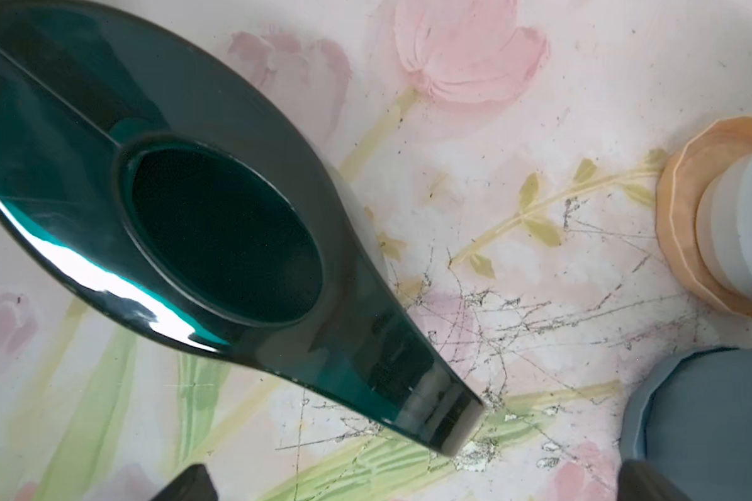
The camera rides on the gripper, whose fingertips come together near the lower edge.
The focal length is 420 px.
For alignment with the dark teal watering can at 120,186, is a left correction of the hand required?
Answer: Yes
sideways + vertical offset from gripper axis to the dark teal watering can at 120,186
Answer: Left by 8.1 centimetres and up by 4.9 centimetres
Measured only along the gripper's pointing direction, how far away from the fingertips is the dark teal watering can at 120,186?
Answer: 4.8 centimetres
